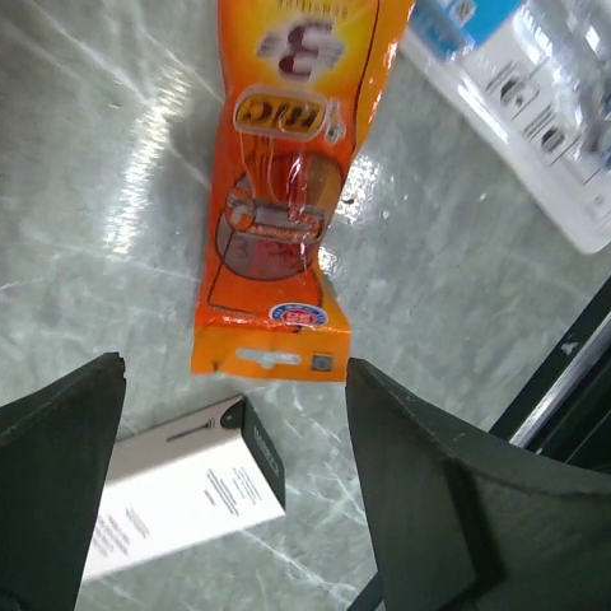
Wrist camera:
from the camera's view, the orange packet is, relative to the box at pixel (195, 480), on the right.
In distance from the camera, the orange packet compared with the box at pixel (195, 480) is closer.
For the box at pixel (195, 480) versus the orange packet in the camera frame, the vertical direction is down.
